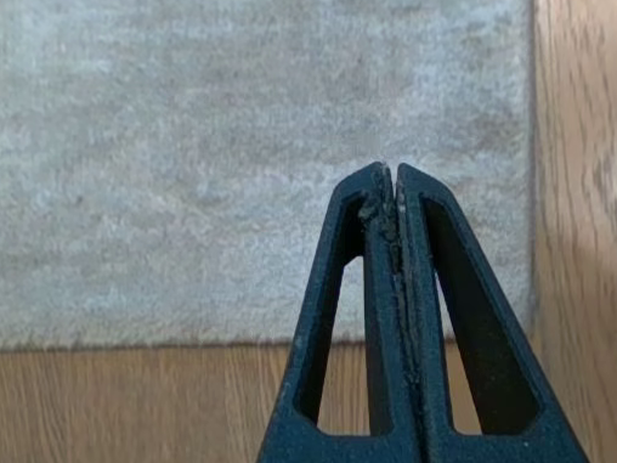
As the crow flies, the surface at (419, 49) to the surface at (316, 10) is 8.4 cm.
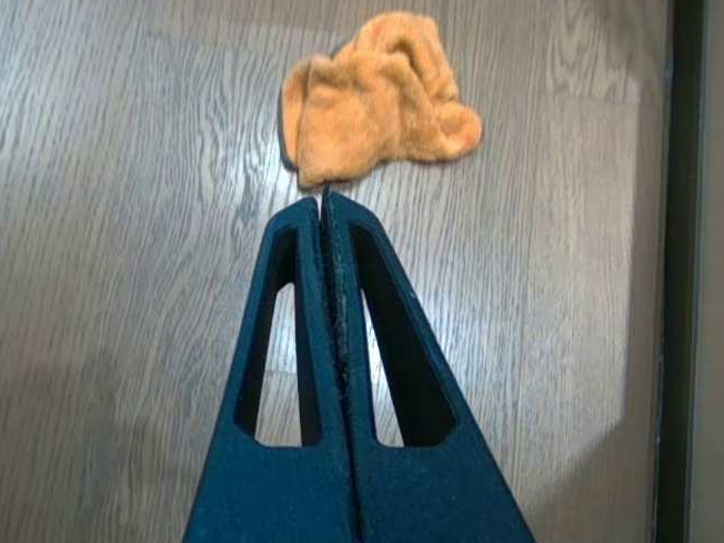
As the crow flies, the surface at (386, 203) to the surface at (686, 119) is 28.5 cm.
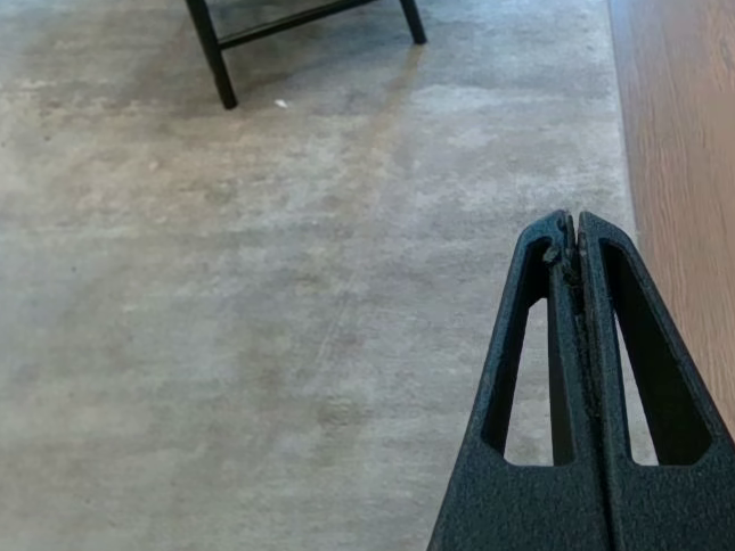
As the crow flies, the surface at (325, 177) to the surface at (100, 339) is 44.5 cm.
